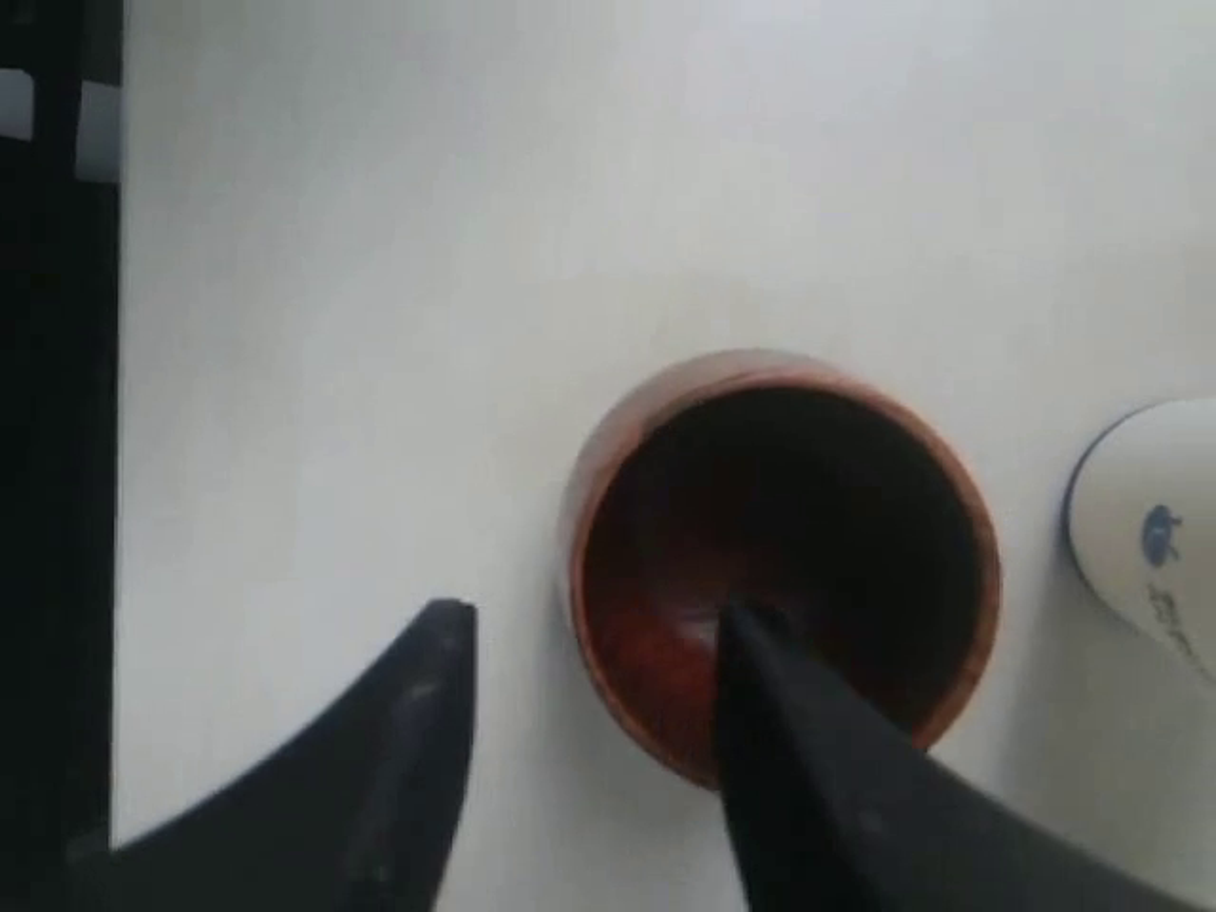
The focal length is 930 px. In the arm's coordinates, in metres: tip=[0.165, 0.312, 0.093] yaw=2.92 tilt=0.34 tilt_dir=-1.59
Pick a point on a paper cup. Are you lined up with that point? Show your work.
Paper cup: at (1150, 540)
Where the gripper would land: (622, 552)
Gap right in the image ≈ 0.098 m
Gap up in the image ≈ 0.009 m
Image right, in the arm's axes = (cos(yaw), sin(yaw)) = (cos(2.92), sin(2.92)) = (-0.976, 0.220)
Image up, in the arm's axes = (-sin(yaw), cos(yaw)) = (-0.220, -0.976)
Move = gap right × image right + gap up × image up = 0.098 × (-0.976, 0.220) + 0.009 × (-0.220, -0.976) = (-0.098, 0.013) m
New position = tip + move = (0.165, 0.312) + (-0.098, 0.013) = (0.067, 0.325) m
Length of the move = √((-0.098)² + 0.013²) = 0.099 m
Lined up (within 0.02 m)? 0.099 ≥ 0.02, so no
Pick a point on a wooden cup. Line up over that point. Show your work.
Wooden cup: at (798, 493)
Where the gripper would land: (622, 552)
Gap right in the image ≈ 0.039 m
Gap up in the image ≈ 0.013 m
Image right, in the arm's axes = (cos(yaw), sin(yaw)) = (cos(2.92), sin(2.92)) = (-0.976, 0.220)
Image up, in the arm's axes = (-sin(yaw), cos(yaw)) = (-0.220, -0.976)
Move = gap right × image right + gap up × image up = 0.039 × (-0.976, 0.220) + 0.013 × (-0.220, -0.976) = (-0.041, -0.004) m
New position = tip + move = (0.165, 0.312) + (-0.041, -0.004) = (0.124, 0.308) m
Length of the move = √((-0.041)² + (-0.004)²) = 0.041 m
Lined up to begin with (within 0.02 m)? 0.041 ≥ 0.02, so no
